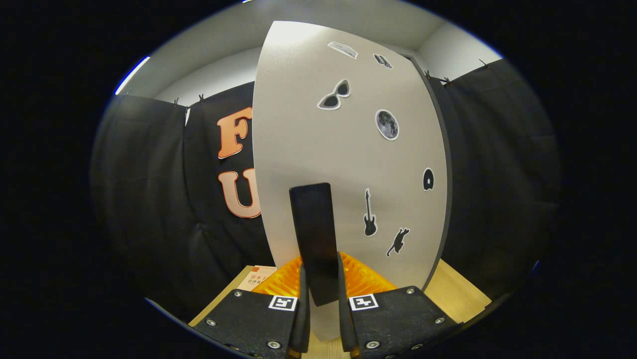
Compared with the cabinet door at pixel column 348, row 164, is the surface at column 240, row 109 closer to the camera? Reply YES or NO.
NO
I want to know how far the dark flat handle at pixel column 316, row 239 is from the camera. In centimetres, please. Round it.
14 centimetres
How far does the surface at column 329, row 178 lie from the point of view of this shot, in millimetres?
149 millimetres
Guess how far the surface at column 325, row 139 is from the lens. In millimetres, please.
146 millimetres
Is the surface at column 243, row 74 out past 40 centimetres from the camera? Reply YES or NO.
YES
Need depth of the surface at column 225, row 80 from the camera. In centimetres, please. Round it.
59 centimetres
